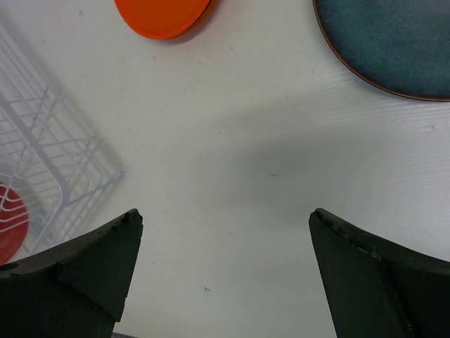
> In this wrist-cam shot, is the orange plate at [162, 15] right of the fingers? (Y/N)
N
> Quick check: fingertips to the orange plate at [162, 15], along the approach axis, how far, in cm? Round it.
25 centimeters
